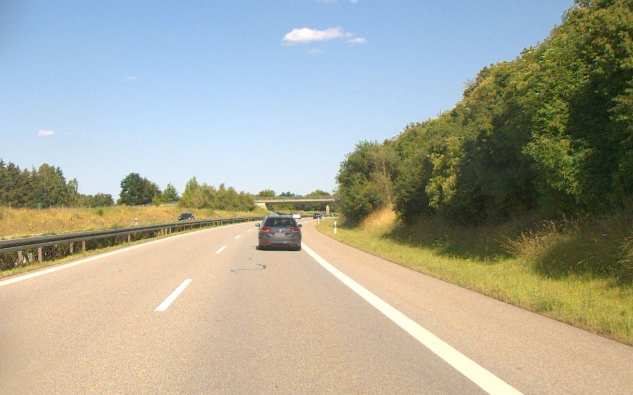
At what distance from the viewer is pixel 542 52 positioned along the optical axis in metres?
25.0

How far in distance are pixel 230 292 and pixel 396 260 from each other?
39.7 feet

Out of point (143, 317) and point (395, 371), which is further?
point (143, 317)

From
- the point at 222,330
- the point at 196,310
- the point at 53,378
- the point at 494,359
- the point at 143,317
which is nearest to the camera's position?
the point at 53,378

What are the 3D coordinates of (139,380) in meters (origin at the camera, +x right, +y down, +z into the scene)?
(-1.61, 1.58, 7.25)

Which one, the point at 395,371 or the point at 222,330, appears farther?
the point at 222,330

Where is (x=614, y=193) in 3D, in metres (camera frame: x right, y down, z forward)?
(8.12, -0.11, 22.76)

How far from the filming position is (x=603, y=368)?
8.35m

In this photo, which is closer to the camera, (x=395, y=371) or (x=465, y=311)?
(x=395, y=371)

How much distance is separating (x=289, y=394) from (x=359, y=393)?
60 centimetres

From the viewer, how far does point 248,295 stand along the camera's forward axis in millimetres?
14712

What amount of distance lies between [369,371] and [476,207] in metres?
28.3

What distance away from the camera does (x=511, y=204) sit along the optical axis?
32.7 meters

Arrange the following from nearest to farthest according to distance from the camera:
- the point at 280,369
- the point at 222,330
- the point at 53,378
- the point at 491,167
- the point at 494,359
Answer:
the point at 53,378 < the point at 280,369 < the point at 494,359 < the point at 222,330 < the point at 491,167

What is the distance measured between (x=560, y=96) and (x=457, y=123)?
49.9ft

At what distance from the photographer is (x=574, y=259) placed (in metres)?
21.9

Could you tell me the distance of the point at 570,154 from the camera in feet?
77.7

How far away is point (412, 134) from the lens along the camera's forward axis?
79.4 metres

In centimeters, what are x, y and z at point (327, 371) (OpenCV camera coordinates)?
(10, 159, 779)

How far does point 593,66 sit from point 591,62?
2071 mm

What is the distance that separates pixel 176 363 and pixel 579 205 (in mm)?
19022

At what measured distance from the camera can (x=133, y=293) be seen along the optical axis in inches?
569

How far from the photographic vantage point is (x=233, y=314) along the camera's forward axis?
39.7 feet
